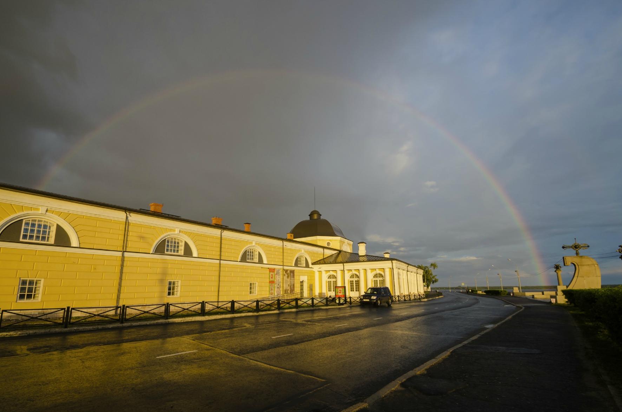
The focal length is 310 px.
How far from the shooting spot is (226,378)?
715 centimetres

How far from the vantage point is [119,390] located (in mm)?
6301

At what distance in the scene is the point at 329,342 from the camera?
38.7 feet

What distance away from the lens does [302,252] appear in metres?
44.5

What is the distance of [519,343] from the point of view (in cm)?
1120

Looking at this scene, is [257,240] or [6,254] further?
[257,240]

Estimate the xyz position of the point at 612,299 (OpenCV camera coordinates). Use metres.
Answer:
(10.78, 3.38, 10.81)

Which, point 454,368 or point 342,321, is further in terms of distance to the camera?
point 342,321

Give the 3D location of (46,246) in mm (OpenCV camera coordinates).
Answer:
(-17404, 2752, 20077)

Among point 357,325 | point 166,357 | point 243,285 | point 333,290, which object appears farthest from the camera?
point 333,290

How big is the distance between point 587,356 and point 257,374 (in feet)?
31.9

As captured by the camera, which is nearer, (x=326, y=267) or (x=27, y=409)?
(x=27, y=409)

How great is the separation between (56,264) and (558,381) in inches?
1035

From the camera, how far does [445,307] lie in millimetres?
30551

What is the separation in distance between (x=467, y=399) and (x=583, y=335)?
37.7 feet

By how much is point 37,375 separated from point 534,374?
39.8ft

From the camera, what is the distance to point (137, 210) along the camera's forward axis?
25138 millimetres

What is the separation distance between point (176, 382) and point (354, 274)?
40.7 m

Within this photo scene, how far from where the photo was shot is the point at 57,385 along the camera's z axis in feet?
21.8

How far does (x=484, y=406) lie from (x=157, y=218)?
2694 centimetres

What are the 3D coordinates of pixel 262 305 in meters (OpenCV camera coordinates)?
(-5.10, 10.51, 31.42)

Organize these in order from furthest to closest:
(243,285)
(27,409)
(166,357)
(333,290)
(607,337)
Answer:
(333,290) → (243,285) → (607,337) → (166,357) → (27,409)

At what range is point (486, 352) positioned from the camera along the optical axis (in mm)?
9528
